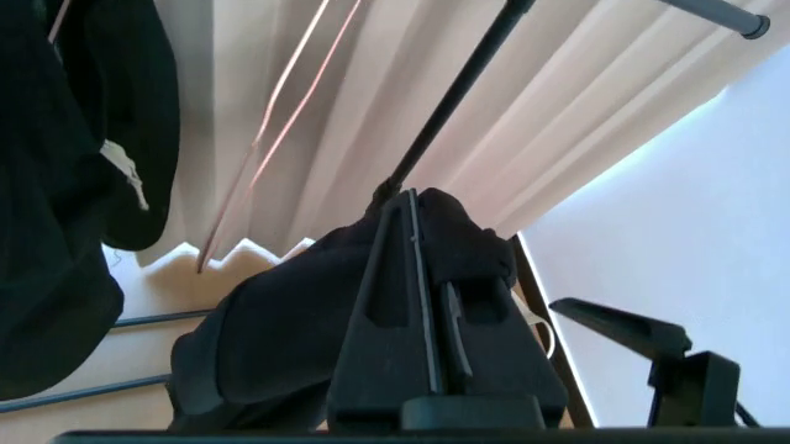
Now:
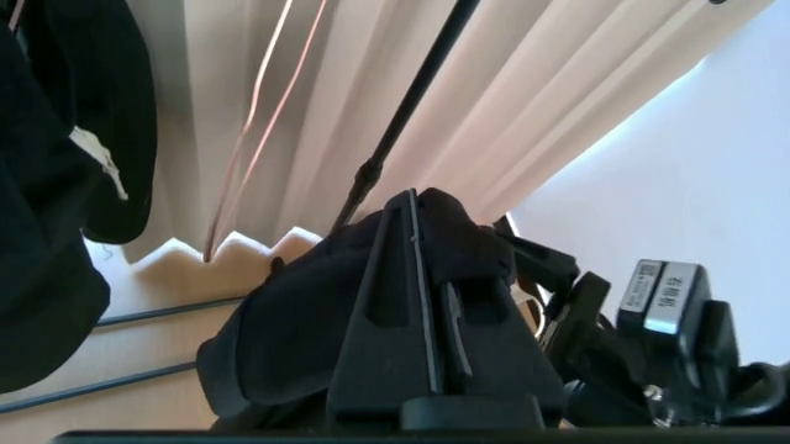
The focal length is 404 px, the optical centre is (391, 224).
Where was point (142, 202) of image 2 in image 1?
[161, 211]
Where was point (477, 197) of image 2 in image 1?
[491, 214]
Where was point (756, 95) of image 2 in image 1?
[779, 127]
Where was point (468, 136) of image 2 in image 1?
[484, 155]
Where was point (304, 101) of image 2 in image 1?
[324, 116]
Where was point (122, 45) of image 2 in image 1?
[151, 56]
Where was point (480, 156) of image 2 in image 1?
[495, 175]
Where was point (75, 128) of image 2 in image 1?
[105, 142]
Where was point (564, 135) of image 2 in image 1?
[580, 157]
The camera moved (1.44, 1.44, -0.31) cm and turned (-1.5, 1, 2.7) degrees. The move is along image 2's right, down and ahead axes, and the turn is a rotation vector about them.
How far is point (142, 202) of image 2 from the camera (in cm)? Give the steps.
Same point in image 1: (161, 211)
Lens distortion: small
With the camera's turn undone = (161, 211) rotated by (1.5, -1, -2.7) degrees = (151, 211)
Parallax in x = 151 − 142 = 9 px, too small to triangulate
Depth ≈ 64.3 cm
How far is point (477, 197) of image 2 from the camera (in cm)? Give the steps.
Same point in image 1: (491, 214)
Lens distortion: small
With the camera's turn undone = (491, 214) rotated by (1.5, -1, -2.7) degrees = (483, 199)
Parallax in x = 483 − 477 = 6 px, too small to triangulate
Depth ≈ 151.4 cm
